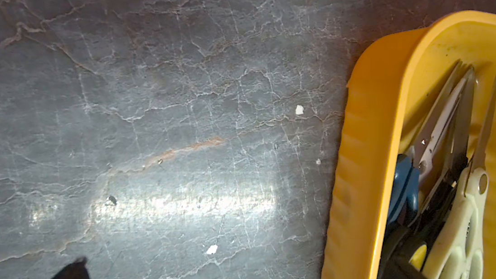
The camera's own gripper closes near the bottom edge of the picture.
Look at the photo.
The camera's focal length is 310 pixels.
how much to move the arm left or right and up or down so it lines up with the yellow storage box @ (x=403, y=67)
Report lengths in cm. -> right 9.7 cm; up 2.6 cm
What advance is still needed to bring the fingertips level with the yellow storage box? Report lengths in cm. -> 10.3 cm
